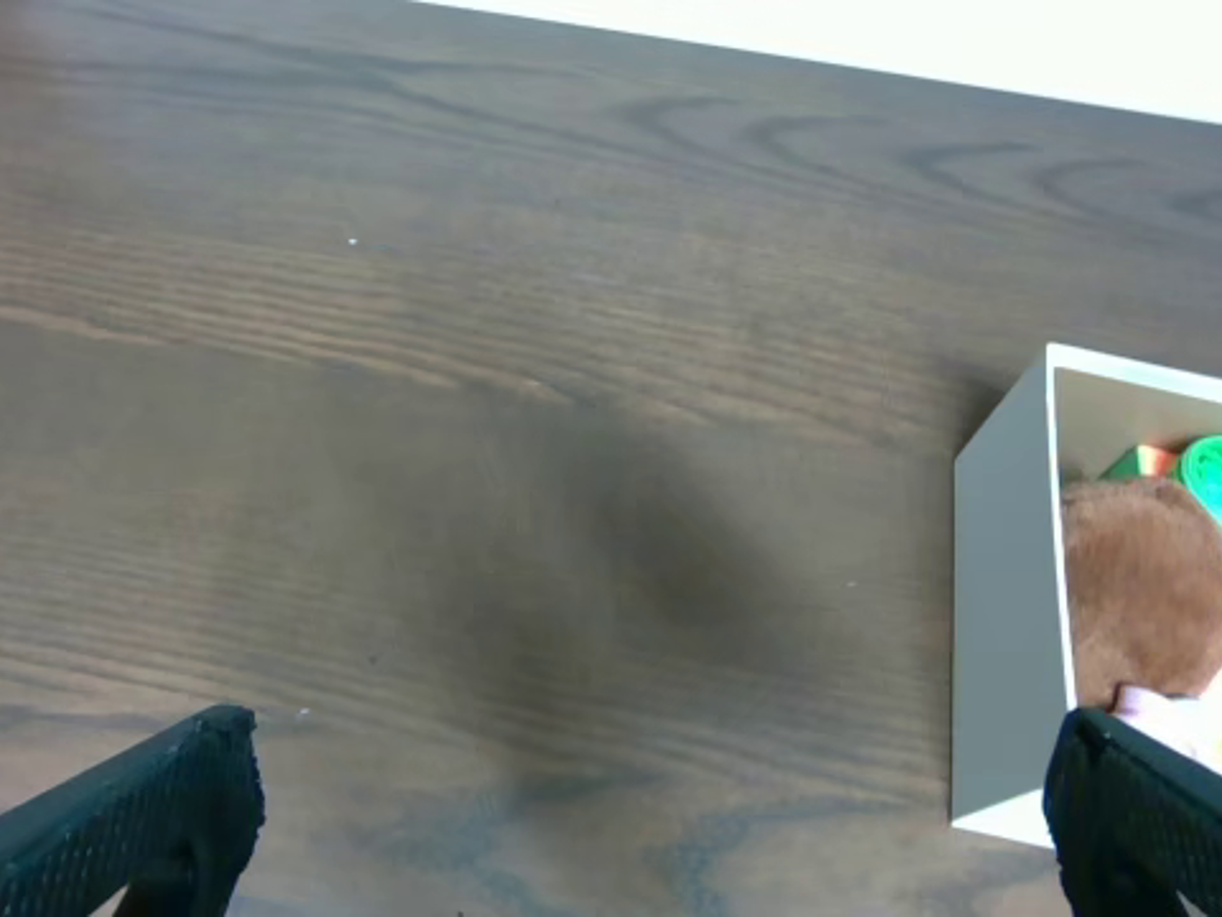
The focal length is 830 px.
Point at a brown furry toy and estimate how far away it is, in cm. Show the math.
Location: (1154, 569)
Endpoints: (1147, 480), (1165, 693)
Size in pixels = √((1165 − 1147)² + (693 − 480)²) = 214 px
True size ≈ 8.2 cm
Distance from the camera = focal length × true size ÷ size in pixels = 830 × 8.2 ÷ 214 = 31.8 cm
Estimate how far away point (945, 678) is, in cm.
38.1
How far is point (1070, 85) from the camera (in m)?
0.61
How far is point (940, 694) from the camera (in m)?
0.38
